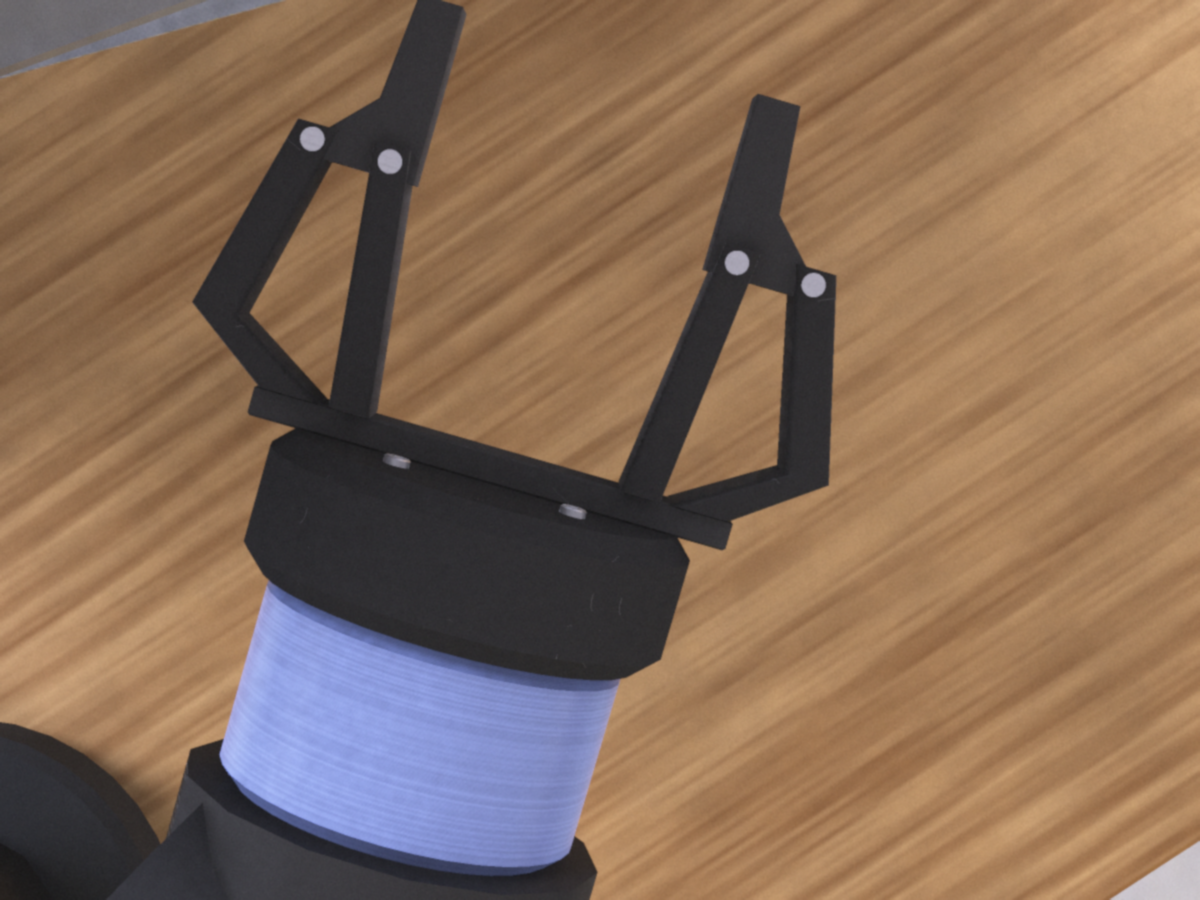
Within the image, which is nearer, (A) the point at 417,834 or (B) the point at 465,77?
(A) the point at 417,834

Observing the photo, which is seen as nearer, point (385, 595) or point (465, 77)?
point (385, 595)

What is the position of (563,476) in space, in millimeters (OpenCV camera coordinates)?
(-7, 5, 410)

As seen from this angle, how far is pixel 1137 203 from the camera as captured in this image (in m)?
0.71

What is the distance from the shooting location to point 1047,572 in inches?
28.02

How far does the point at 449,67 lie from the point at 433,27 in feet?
0.04

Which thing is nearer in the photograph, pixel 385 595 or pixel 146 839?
pixel 385 595

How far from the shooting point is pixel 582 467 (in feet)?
2.34

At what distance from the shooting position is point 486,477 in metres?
0.41

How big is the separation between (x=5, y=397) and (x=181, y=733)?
0.13 m

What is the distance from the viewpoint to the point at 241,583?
0.71m

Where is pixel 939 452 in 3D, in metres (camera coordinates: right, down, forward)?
(0.113, 0.001, 0.713)

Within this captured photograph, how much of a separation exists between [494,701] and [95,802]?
333mm

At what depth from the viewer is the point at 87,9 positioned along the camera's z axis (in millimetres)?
709

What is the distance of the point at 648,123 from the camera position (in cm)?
71.6

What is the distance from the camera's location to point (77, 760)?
2.292 ft

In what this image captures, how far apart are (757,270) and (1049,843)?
1.198 feet

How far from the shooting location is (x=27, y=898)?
65.9 centimetres

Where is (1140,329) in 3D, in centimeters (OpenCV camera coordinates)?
(17.9, -4.0, 71.3)

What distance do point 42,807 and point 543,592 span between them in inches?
13.94

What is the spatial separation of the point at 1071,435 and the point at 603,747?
0.19m
